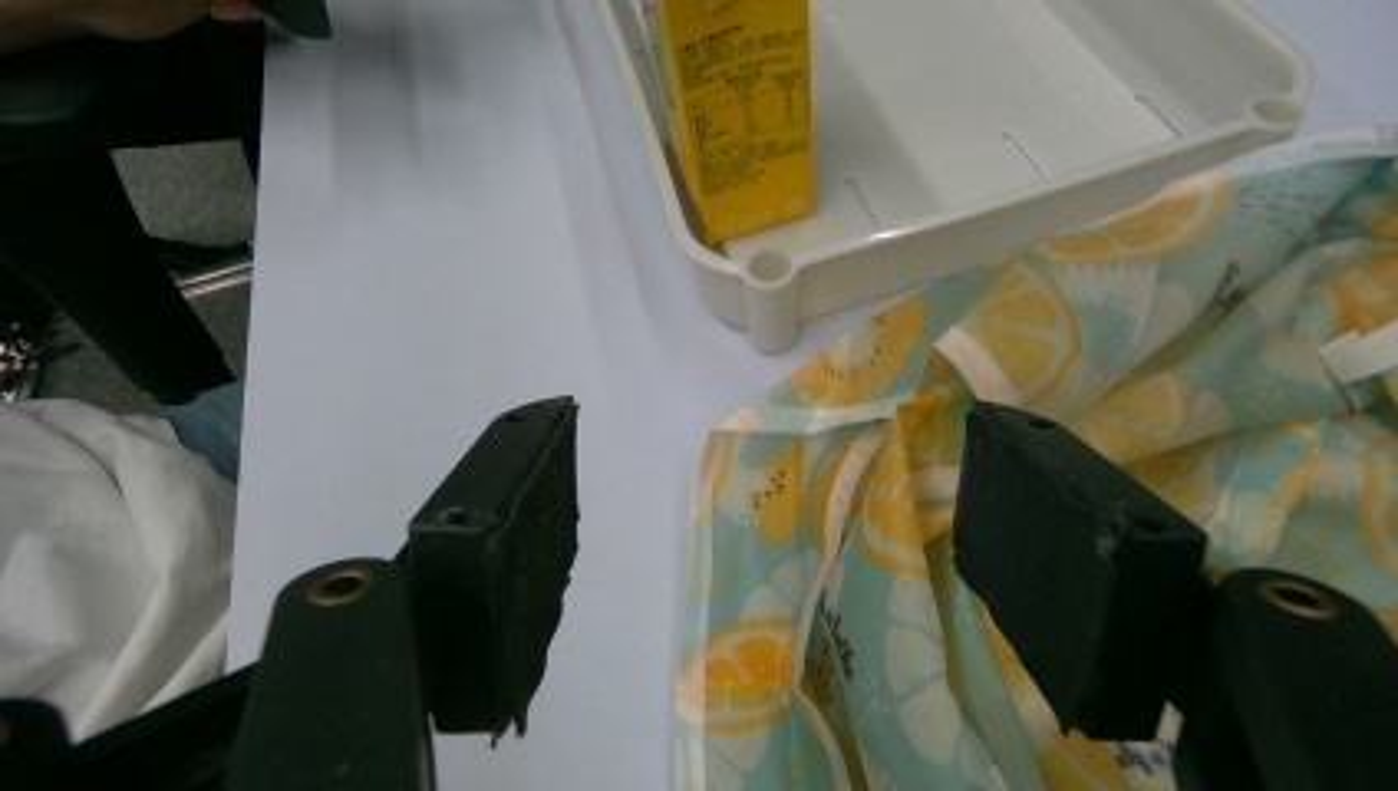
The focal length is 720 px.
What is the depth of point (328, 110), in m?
0.34
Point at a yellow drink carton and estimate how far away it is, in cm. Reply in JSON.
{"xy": [730, 44], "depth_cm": 20.1}
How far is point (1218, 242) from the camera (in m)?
0.16
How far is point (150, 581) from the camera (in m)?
0.29
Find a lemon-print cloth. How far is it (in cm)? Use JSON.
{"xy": [1158, 327], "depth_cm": 15.4}
